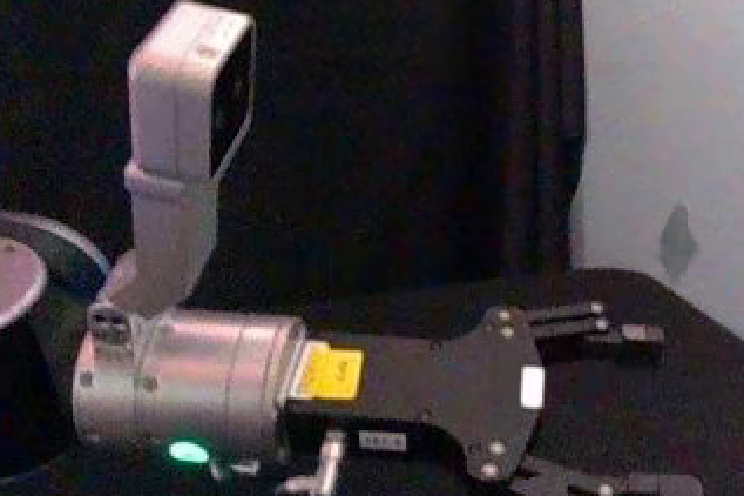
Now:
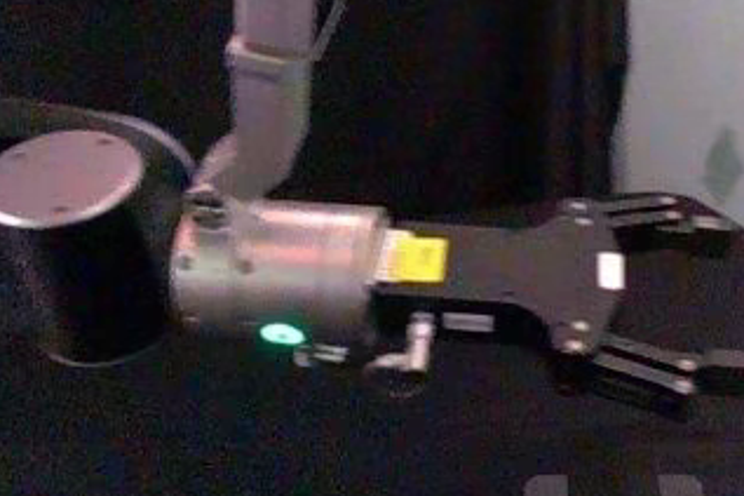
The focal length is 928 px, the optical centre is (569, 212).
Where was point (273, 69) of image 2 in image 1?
[173, 192]
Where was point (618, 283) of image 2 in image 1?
[538, 400]
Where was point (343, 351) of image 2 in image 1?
[257, 466]
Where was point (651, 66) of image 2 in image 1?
[606, 140]
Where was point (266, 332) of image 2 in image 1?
[173, 450]
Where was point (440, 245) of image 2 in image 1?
[357, 358]
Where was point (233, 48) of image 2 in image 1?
[131, 171]
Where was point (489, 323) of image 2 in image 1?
[403, 442]
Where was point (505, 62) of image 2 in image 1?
[461, 132]
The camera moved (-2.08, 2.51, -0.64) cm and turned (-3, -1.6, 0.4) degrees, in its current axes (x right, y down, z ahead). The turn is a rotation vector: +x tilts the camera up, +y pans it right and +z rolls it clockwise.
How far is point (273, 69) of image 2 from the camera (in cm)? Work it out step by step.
Same point in image 1: (173, 192)
Lens distortion: small
With the camera's turn undone = (173, 192) rotated by (3, 1.6, -0.4) degrees = (202, 146)
Parallax in y = 146 - 69 = 77 px
Pixels from centre = 146 - 212 = -66 px
Depth = (focal length × move down - pixels from centre × move ahead) / parallax = (928 × 2.51 - (-66) × (-0.64)) / 77 = (2329.28 - 42.24) / 77 = 2287.04 / 77 = 29.7 cm
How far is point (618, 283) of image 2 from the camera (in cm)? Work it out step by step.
Same point in image 1: (538, 400)
Lens distortion: small
With the camera's turn undone = (538, 400) rotated by (3, 1.6, -0.4) degrees = (565, 350)
Parallax in y = 350 - 283 = 67 px
Pixels from centre = 350 - 212 = 138 px
Depth = (focal length × move down - pixels from centre × move ahead) / parallax = (928 × 2.51 - 138 × (-0.64)) / 67 = (2329.28 - (-88.32)) / 67 = 2417.6 / 67 = 36.1 cm
